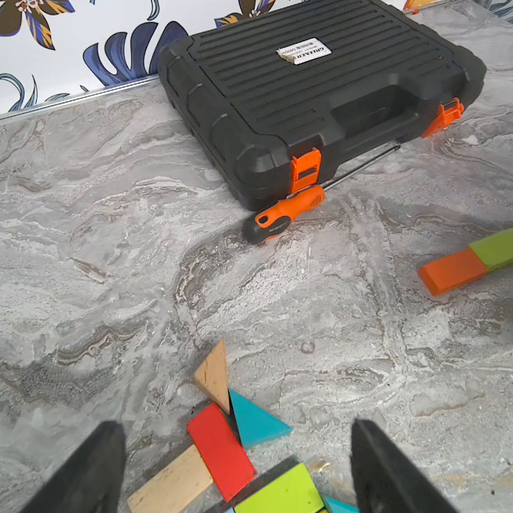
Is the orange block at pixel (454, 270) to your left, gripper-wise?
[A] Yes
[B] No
[B] No
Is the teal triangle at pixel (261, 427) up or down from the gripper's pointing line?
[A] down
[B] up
[A] down
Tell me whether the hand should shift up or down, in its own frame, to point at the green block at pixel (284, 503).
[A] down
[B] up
[A] down
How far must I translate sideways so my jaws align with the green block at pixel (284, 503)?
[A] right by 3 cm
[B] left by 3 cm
[A] right by 3 cm
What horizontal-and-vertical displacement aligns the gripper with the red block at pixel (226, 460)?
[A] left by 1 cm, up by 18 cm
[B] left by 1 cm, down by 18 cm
[B] left by 1 cm, down by 18 cm
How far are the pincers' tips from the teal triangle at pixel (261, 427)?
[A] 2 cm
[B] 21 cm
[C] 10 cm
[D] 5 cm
[B] 21 cm
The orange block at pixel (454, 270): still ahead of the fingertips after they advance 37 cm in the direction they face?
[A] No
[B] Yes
[A] No
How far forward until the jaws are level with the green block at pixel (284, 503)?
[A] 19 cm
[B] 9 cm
[B] 9 cm
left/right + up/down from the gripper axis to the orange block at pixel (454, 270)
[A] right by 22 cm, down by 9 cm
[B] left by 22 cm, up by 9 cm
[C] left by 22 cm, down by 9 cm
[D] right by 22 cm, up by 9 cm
[A] right by 22 cm, down by 9 cm
